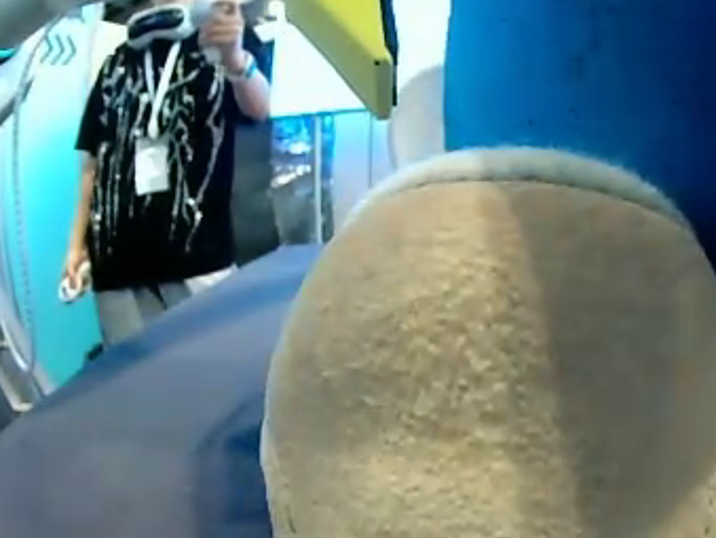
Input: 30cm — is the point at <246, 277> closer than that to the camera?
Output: No
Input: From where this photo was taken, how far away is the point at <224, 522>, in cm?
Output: It's 16.7cm away.
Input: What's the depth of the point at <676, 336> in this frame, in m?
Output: I'd say 0.044m.
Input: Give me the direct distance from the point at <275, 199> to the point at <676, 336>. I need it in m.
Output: Roughly 2.347m in a straight line.
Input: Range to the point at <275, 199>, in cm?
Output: I'd say 231.0cm.
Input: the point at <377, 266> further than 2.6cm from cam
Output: Yes
